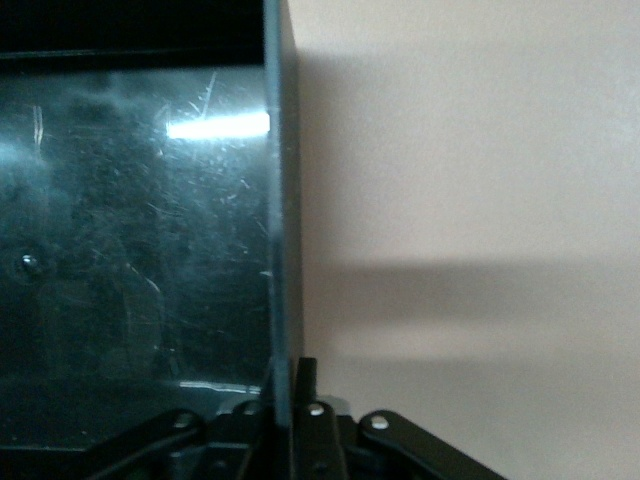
When you look at this picture and think about how far things are from the camera, which would you say is nearer, pixel 114,191 or pixel 397,430? -> pixel 397,430
Checking: how far is pixel 397,430 from pixel 129,408, in mm? -> 164
I want to know how far pixel 455,173 is from the camera. (Unit: mm) -> 188
camera to pixel 87,435 distance pls
(Unit: mm) -> 209
In this picture, how far from the camera is pixel 340,203, in mm? -> 193
Can you tell how far pixel 522,280 is from the camera, in mm? -> 190
How long would a straight line from pixel 87,435 to pixel 522,280 be, in mm? -> 244
Does the gap between the lens and pixel 129,408 exceed 100 millimeters? Write 1 for yes and 0 for no. -> 1
